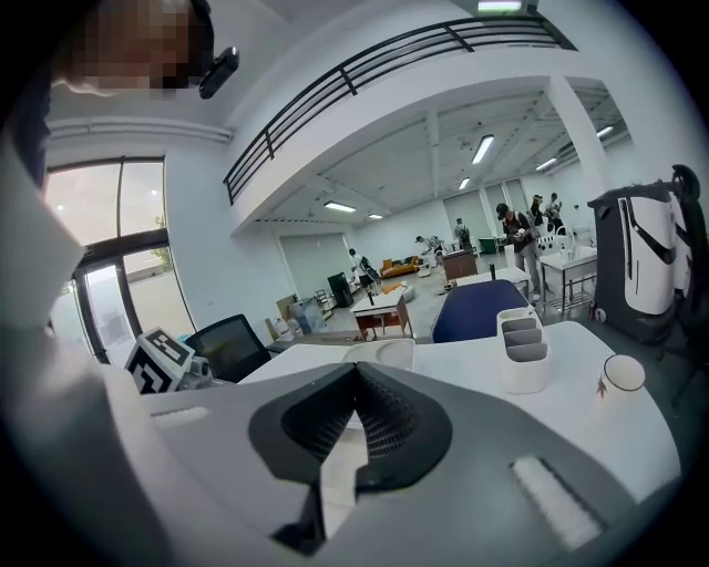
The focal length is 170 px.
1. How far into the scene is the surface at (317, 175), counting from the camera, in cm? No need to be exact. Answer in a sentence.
The estimated depth of the surface at (317, 175) from the camera is 241 centimetres.
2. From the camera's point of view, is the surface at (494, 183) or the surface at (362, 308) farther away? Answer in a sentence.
Given the surface at (362, 308) and the surface at (494, 183), the farther one from the lens is the surface at (494, 183).
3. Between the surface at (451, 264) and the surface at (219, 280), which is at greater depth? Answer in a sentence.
Comparing how far the surface at (451, 264) and the surface at (219, 280) are from the camera, the farther is the surface at (451, 264).
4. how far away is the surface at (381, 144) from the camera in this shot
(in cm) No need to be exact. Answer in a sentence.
The camera depth at the surface at (381, 144) is 202 centimetres.
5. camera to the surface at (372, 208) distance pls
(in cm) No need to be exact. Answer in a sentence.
Along the camera's viewing axis, the surface at (372, 208) is 498 centimetres out.
